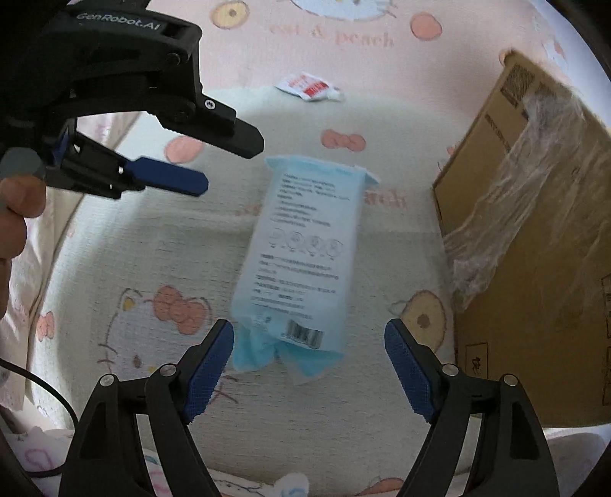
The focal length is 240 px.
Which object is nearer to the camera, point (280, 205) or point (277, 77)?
point (280, 205)

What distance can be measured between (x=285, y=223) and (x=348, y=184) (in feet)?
0.24

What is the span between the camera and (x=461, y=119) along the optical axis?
31.0 cm

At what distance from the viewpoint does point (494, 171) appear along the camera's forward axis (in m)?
0.13

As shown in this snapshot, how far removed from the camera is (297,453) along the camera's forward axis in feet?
0.43

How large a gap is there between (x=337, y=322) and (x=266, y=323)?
0.05m

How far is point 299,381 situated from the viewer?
156 millimetres

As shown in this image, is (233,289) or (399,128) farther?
(399,128)

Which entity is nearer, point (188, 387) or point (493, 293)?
point (188, 387)

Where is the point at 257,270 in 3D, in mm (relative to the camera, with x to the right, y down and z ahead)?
(-37, 11, 182)

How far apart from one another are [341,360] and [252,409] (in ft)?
0.25

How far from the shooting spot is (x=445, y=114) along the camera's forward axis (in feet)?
1.01

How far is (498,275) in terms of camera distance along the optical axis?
126 mm

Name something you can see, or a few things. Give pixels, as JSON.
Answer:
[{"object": "black cable", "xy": [46, 386]}, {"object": "pink blanket", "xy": [343, 46]}, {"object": "cardboard box", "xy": [535, 244]}]

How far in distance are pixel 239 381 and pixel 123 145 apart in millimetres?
364

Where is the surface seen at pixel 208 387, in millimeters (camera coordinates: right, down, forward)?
(-36, 49, 73)

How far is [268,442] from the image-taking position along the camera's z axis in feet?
0.44

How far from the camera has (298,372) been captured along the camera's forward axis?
0.522 ft
